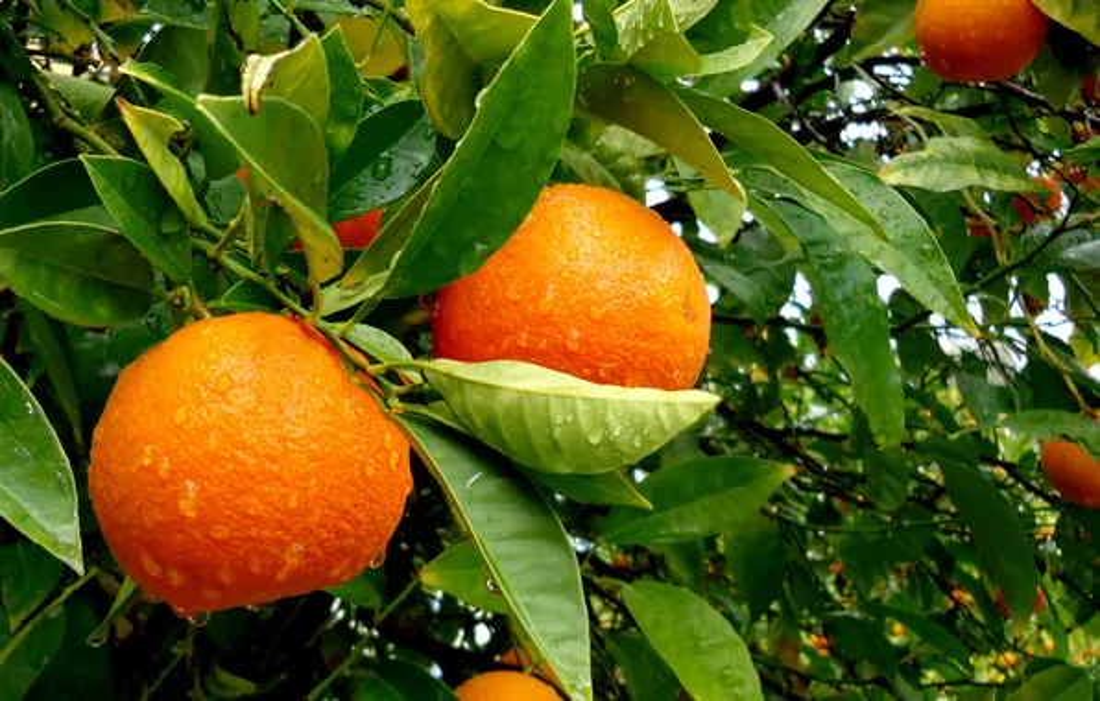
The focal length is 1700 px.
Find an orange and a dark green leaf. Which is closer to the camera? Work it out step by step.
Orange: pixel (244, 465), depth: about 39.4 cm
Dark green leaf: pixel (698, 499), depth: about 63.4 cm
Comparison: 39.4 < 63.4
Closer: orange
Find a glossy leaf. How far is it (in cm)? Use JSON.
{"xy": [561, 415], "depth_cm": 38.1}
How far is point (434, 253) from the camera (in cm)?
41.0
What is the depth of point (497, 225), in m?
0.408
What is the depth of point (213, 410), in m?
0.396
